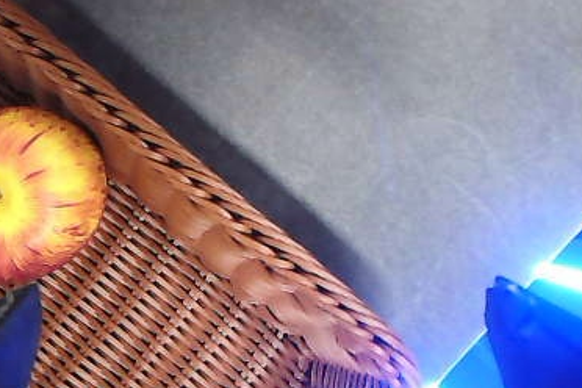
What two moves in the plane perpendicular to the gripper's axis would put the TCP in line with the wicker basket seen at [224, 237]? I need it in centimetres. left: 1.8, then down: 6.4
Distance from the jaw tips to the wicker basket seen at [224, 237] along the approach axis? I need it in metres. 0.155
